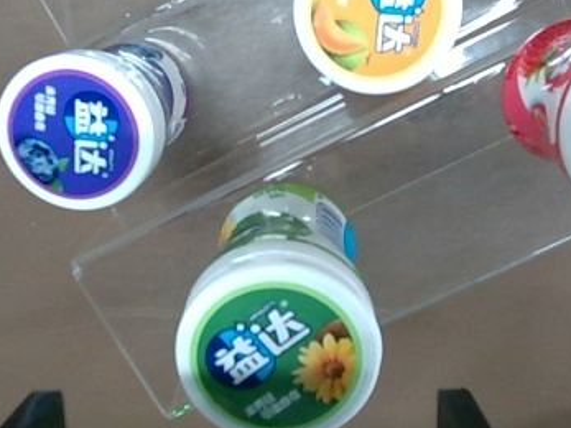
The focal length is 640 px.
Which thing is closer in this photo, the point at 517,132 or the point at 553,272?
the point at 517,132

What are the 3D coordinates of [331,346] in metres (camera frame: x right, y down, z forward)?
(0.012, 0.034, 0.167)

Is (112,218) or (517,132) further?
(112,218)

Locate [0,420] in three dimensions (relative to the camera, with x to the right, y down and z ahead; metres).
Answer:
(-0.202, 0.146, 0.460)

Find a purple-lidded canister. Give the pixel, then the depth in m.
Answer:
(81, 129), 0.215 m

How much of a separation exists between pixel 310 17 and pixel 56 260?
284 millimetres

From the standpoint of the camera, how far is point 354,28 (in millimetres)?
201

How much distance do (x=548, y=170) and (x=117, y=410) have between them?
1.124ft

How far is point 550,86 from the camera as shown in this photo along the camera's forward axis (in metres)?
0.183

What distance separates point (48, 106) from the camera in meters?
0.213

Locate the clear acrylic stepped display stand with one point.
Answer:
[422, 227]

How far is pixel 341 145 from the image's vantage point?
0.240 meters

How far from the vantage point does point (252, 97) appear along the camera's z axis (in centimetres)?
37.6

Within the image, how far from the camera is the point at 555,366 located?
428 mm

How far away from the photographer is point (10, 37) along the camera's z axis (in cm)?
37.5

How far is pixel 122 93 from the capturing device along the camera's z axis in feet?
0.693

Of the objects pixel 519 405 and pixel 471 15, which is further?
pixel 519 405

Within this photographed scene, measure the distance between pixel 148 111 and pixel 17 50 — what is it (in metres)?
0.208

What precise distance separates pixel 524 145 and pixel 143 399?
0.329m
